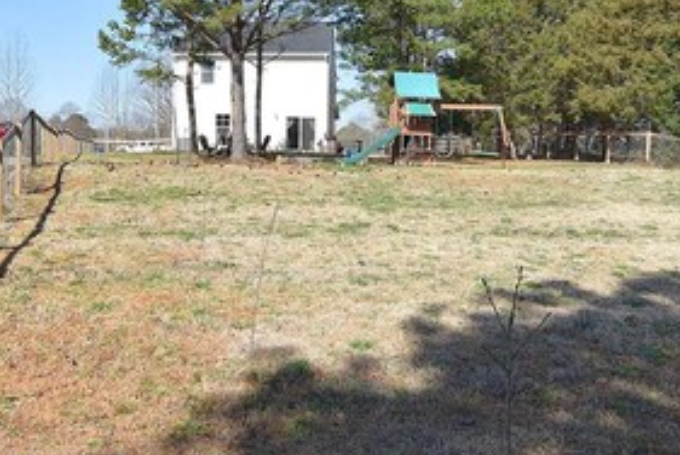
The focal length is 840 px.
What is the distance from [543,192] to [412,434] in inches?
504

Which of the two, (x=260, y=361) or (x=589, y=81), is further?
(x=589, y=81)

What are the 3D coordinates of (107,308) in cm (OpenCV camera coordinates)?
(-166, 57, 597)

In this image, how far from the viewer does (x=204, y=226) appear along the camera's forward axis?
10285mm

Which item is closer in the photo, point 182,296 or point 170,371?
point 170,371

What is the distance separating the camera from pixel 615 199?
15.0m

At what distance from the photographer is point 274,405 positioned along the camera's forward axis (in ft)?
13.8

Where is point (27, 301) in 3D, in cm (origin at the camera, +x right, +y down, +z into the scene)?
(-229, 53, 614)

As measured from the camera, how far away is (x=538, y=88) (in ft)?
96.9

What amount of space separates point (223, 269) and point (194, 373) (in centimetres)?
288

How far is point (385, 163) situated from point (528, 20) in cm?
950

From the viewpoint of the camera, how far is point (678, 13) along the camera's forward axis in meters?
28.3

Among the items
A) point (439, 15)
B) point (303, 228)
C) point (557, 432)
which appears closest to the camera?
point (557, 432)

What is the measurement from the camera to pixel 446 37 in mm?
28948

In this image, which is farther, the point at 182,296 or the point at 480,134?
the point at 480,134

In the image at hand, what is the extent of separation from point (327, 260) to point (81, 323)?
9.71 feet

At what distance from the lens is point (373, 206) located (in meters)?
12.8

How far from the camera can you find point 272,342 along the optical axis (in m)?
5.25

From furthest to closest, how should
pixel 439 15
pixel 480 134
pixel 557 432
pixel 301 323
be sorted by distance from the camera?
pixel 480 134 → pixel 439 15 → pixel 301 323 → pixel 557 432

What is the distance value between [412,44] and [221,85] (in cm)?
1289

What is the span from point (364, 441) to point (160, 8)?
18522 mm

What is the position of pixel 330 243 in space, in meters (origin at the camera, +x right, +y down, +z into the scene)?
(-0.11, 0.16, 9.15)

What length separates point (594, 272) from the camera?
7.85 m
